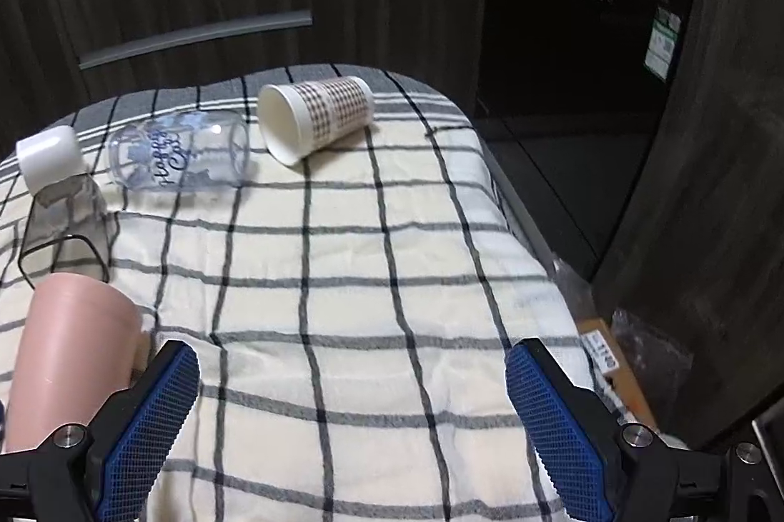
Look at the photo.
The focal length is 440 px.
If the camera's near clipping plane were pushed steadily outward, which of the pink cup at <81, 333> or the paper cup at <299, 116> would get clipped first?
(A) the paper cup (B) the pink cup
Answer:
B
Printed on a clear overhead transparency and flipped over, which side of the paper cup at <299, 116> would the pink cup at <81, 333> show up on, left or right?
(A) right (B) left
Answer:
A
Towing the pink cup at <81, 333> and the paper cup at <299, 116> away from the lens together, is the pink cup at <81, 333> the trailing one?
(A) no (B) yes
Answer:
B
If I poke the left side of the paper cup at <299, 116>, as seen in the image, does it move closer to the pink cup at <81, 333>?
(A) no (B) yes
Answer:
A
